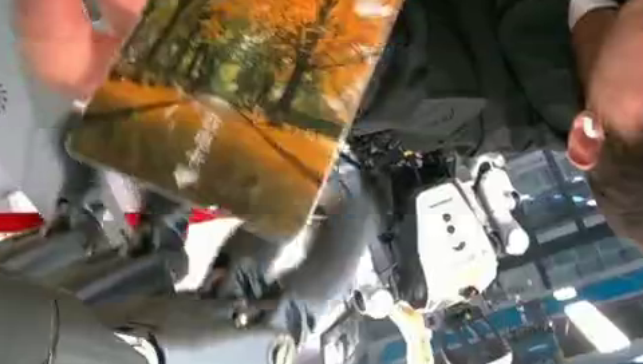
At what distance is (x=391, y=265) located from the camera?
1967 mm

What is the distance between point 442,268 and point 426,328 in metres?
0.21

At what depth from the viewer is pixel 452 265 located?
190.2 cm

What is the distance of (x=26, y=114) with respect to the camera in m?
1.24

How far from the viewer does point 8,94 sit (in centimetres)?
124.7

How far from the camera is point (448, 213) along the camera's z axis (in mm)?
1917

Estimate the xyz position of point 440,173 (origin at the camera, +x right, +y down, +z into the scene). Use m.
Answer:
(0.393, -0.030, 2.047)

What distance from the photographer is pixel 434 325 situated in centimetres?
199.3

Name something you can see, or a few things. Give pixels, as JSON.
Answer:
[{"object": "card", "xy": [251, 66]}]

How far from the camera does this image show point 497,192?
2.14 metres

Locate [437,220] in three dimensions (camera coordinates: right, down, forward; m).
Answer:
(0.358, 0.121, 1.909)

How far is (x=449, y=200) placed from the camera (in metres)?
1.93
